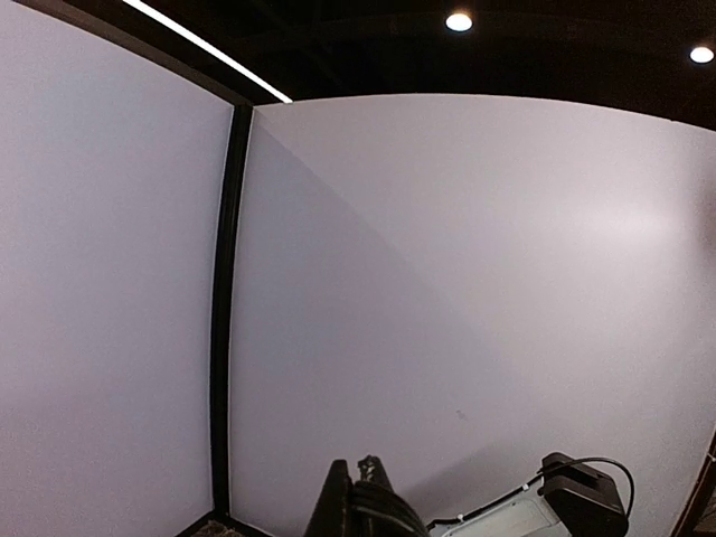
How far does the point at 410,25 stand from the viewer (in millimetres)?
2182

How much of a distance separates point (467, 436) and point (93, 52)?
0.865m

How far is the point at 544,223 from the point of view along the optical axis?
21.78 inches

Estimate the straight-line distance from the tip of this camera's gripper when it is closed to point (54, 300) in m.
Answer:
0.539

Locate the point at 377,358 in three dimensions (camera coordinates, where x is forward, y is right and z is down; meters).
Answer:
(0.661, 0.051, 0.155)

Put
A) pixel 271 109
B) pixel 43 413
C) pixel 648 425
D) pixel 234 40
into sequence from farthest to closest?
pixel 234 40
pixel 271 109
pixel 648 425
pixel 43 413

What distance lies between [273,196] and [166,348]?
35.9 centimetres

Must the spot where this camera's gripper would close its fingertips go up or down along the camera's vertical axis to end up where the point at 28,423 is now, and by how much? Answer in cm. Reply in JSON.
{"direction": "down", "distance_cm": 16.4}

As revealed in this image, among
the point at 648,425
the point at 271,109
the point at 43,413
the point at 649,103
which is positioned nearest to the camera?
the point at 43,413

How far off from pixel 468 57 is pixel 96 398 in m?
2.857

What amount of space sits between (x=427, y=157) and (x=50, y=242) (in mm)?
601

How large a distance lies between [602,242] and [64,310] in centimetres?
82.2

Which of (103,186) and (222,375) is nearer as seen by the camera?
(103,186)

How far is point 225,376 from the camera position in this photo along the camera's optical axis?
2.565 ft

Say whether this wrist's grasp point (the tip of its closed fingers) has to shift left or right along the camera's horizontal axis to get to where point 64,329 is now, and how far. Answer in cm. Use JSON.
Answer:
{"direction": "left", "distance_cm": 41.7}

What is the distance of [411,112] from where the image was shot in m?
0.629

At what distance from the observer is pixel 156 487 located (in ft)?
2.028

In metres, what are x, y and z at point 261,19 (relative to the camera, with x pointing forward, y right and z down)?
(2.413, -0.655, -1.880)

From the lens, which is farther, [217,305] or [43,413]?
[217,305]

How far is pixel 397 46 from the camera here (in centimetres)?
250.8

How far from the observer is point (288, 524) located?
2.444 ft

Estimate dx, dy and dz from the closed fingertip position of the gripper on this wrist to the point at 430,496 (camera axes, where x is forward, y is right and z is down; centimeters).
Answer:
(53.3, 15.1, 37.1)

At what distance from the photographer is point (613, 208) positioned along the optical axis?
0.506 m

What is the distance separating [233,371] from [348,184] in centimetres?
46.1

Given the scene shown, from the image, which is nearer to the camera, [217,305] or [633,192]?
[633,192]

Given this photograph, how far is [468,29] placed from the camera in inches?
81.14

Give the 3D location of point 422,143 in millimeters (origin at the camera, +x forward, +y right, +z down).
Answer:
(623, 126, -215)
